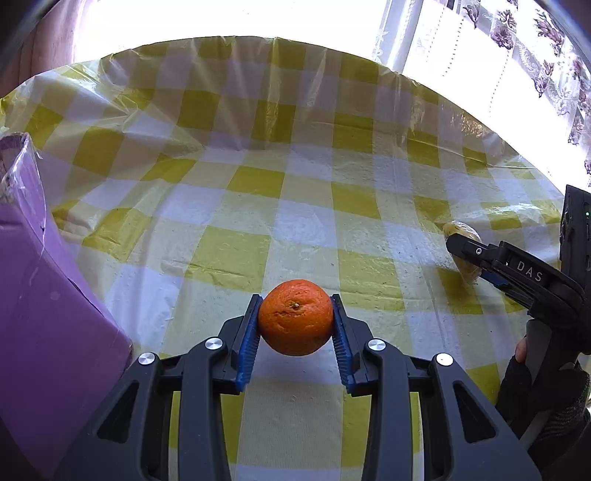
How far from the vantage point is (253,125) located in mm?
276

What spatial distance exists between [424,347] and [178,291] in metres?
0.186

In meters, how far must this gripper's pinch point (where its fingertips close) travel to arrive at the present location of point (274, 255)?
0.058

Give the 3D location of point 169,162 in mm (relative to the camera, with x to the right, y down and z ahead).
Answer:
(-162, -105, 242)

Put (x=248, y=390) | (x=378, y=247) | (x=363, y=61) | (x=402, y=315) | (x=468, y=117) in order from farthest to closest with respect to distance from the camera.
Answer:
(x=468, y=117)
(x=363, y=61)
(x=378, y=247)
(x=402, y=315)
(x=248, y=390)

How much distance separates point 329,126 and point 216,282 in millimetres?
247

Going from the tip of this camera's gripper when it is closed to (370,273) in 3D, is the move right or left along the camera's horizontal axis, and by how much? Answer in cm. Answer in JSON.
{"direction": "right", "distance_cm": 6.2}

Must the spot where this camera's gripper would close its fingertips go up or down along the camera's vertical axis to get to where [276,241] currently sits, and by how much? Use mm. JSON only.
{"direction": "up", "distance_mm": 38}

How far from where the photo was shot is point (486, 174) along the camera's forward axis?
0.271m

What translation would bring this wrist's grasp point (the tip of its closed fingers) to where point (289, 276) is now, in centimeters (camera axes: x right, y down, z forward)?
(-0.5, -1.2, 3.8)

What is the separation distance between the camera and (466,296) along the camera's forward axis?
0.615ft

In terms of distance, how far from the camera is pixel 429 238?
0.239 m

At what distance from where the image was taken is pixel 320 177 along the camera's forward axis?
278 millimetres

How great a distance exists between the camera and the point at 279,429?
0.095 meters

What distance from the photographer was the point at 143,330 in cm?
11.4

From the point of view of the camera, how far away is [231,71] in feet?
0.771

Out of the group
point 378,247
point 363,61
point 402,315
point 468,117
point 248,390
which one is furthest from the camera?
point 468,117

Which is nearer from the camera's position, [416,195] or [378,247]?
[378,247]

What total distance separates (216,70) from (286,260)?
278mm

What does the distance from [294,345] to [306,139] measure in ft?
0.869

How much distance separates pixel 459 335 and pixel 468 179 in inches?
9.98

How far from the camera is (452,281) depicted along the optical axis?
19.8 centimetres

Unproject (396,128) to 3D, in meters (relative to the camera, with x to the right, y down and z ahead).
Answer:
(0.145, -0.172, 0.280)

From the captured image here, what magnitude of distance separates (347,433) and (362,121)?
34.1 centimetres

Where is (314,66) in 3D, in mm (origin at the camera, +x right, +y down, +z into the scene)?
(24, -247, 242)

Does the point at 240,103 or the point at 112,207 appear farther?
the point at 240,103

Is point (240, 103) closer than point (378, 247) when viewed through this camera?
No
